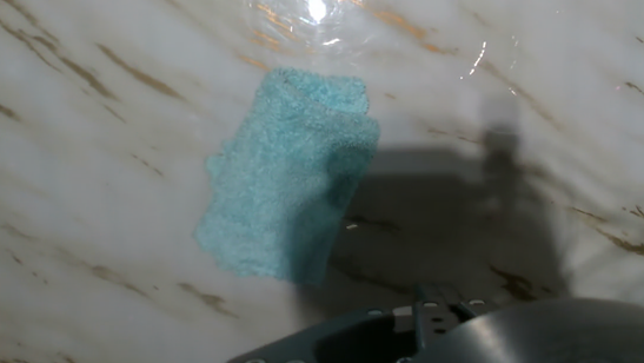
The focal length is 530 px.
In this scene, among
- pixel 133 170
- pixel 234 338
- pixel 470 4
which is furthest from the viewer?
pixel 234 338

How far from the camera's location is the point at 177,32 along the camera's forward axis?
40.0 cm

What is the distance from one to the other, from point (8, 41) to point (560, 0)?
0.411 meters

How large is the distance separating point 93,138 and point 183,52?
0.097 metres

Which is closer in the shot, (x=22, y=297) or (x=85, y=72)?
(x=85, y=72)

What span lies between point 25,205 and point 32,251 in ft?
0.124

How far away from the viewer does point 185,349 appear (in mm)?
454

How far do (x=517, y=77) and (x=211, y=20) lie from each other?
9.27 inches

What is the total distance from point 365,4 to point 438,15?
0.056 metres

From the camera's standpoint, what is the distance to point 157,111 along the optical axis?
412 millimetres

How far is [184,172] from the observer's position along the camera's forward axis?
422 millimetres

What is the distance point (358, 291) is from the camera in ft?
1.448

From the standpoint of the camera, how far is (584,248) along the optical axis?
1.416 ft

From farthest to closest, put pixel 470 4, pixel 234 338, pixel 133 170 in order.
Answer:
pixel 234 338
pixel 133 170
pixel 470 4

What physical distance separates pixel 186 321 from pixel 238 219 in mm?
117

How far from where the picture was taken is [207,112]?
0.412 m

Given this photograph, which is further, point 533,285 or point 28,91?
point 533,285

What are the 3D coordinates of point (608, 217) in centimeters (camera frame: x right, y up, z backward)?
(23.2, -2.9, -42.6)

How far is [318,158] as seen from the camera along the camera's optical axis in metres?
0.375

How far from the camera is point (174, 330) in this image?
1.480ft

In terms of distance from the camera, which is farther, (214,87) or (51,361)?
(51,361)

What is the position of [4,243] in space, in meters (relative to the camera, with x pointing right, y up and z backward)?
(-0.252, -0.049, -0.436)

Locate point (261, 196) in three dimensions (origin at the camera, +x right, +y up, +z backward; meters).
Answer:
(-0.043, -0.011, -0.383)
